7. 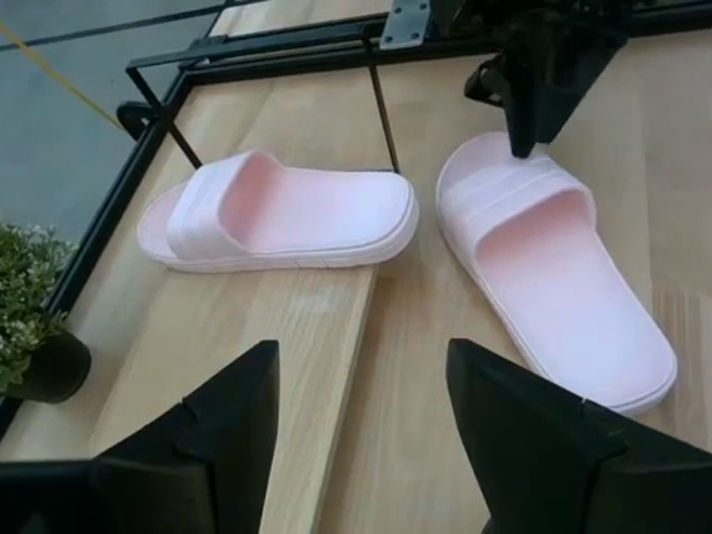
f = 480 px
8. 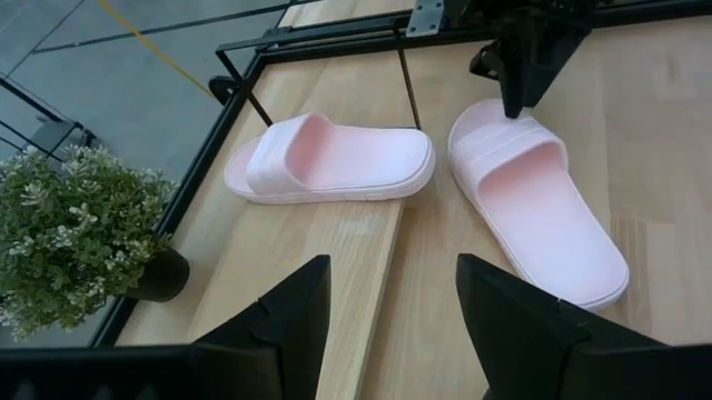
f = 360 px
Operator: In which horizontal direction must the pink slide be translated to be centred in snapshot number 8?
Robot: left
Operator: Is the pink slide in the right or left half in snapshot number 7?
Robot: right
